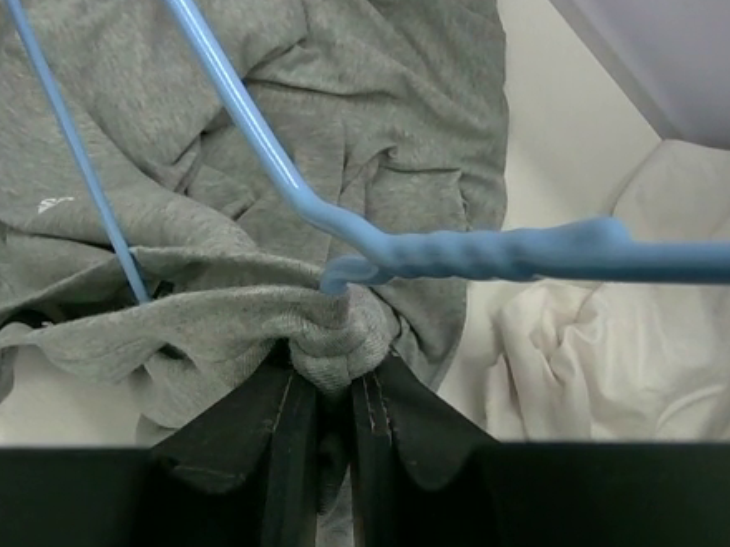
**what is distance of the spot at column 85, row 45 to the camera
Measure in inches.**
Somewhere near 14.1 in.

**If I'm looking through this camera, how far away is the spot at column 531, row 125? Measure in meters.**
0.496 m from the camera.

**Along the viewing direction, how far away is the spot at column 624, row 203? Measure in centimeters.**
I'd say 50.2 cm.

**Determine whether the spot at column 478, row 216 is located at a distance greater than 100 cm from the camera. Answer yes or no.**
no

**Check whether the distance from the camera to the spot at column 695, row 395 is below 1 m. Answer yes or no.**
yes

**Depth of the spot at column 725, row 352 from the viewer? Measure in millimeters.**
It's roughly 473 mm from the lens.

